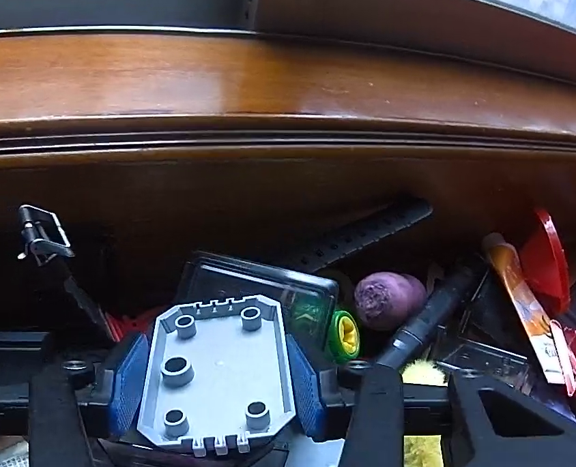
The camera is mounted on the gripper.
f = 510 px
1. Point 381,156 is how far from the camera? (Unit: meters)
The depth is 0.226m.
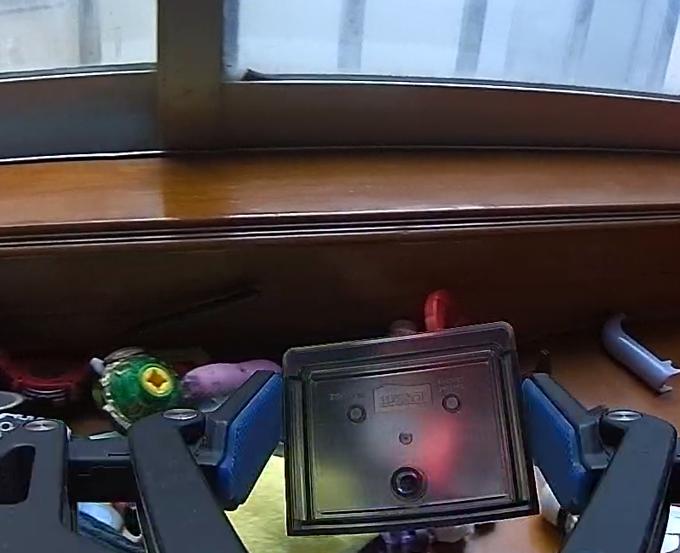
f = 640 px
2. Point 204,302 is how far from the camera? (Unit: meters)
The depth is 0.359m.
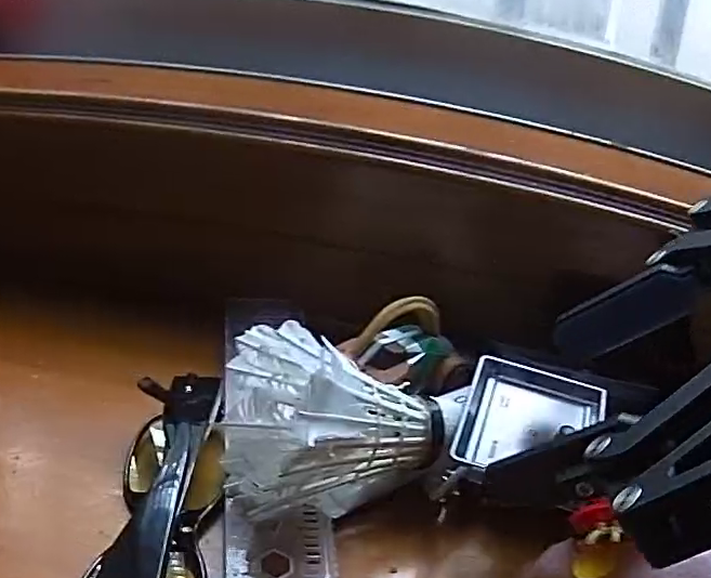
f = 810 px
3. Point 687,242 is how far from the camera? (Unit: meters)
The depth is 0.241m.
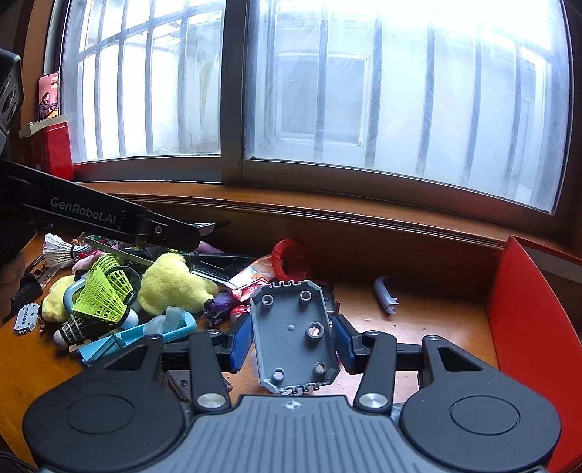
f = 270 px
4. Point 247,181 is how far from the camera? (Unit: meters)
The depth is 0.496m.
